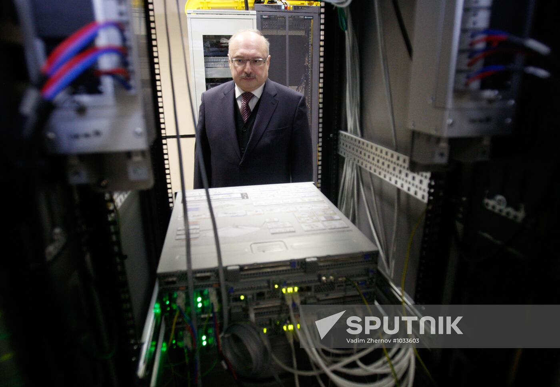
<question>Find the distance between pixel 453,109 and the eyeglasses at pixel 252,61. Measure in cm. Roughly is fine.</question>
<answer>Close to 102 centimetres.</answer>
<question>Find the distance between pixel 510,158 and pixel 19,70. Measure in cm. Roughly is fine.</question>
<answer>Close to 77 centimetres.</answer>
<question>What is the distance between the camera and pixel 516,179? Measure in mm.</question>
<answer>Roughly 677 millimetres.</answer>
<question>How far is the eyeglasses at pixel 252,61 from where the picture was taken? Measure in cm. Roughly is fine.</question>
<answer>The eyeglasses at pixel 252,61 sits about 153 centimetres away.</answer>
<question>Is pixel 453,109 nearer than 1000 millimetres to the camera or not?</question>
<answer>yes</answer>
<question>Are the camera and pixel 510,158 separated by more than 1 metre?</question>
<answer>no</answer>
